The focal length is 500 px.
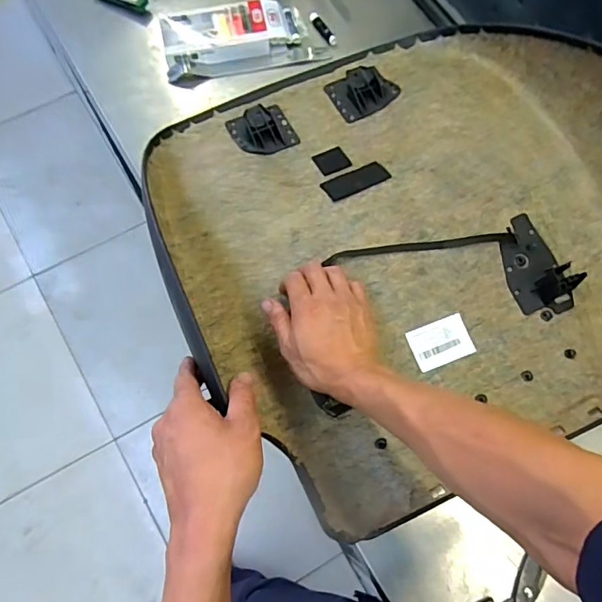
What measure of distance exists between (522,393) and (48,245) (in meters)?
1.441

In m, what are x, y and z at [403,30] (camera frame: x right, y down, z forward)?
(0.151, -0.378, 0.771)

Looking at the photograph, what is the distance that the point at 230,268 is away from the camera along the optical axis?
1.869 ft

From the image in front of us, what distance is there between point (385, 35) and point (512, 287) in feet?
1.403

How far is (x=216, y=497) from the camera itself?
0.321 m

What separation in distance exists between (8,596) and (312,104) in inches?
54.47

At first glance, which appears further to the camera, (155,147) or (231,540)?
(155,147)

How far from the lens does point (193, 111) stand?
0.712 m

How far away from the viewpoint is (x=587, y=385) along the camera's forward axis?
1.727ft

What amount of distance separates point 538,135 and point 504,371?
11.64 inches

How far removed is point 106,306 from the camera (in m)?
1.495

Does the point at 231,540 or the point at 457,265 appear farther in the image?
the point at 457,265

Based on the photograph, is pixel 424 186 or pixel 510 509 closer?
pixel 510 509

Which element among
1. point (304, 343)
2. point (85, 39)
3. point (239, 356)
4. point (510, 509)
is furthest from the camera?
point (85, 39)

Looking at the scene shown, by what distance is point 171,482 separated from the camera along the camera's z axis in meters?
0.337

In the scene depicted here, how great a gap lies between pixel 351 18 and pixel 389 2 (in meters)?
0.059

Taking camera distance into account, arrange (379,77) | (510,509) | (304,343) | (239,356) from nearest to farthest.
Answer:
(510,509), (304,343), (239,356), (379,77)

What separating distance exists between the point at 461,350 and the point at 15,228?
1.443 m

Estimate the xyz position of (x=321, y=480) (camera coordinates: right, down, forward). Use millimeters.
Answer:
(24, 200, 521)

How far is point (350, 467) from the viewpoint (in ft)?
1.698

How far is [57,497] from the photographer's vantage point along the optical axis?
1.307m

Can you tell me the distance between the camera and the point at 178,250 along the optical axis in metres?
0.569

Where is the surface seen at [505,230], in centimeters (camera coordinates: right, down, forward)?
(24.6, -7.8, 59.7)
